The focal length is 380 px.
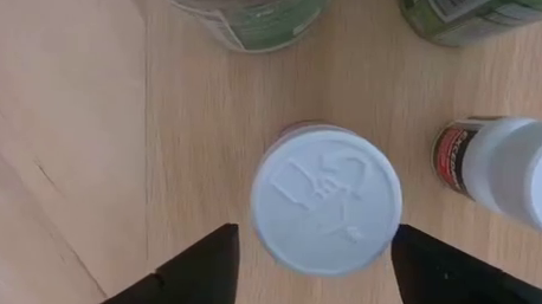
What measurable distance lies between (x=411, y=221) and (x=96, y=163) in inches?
6.79

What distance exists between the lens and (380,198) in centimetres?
9.4

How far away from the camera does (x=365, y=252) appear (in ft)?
0.31

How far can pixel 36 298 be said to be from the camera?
0.757ft

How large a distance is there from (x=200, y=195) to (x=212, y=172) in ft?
0.04

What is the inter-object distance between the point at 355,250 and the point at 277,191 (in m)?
0.03

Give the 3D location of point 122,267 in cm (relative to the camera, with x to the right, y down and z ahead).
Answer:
(-8.8, 6.9, 22.6)

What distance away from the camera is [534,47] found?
0.16m

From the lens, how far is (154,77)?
0.557ft

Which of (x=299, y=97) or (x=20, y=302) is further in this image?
(x=20, y=302)

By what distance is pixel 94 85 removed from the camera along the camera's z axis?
216 mm

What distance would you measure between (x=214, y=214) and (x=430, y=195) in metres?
0.10

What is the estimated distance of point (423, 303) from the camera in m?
0.08

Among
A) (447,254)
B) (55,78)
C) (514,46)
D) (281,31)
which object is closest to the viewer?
(447,254)

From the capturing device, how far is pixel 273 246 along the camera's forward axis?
0.10 metres

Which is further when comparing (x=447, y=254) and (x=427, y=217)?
(x=427, y=217)

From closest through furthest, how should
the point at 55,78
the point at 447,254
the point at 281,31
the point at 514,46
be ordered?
the point at 447,254, the point at 281,31, the point at 514,46, the point at 55,78

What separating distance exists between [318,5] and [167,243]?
121 millimetres

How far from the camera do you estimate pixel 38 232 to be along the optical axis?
226 mm

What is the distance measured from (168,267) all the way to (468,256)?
0.209ft

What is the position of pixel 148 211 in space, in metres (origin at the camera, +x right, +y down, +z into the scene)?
(-0.056, 0.027, 0.176)

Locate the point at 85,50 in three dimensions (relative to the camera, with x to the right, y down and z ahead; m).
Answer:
(-0.101, -0.055, 0.215)

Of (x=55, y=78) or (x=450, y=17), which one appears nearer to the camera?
(x=450, y=17)
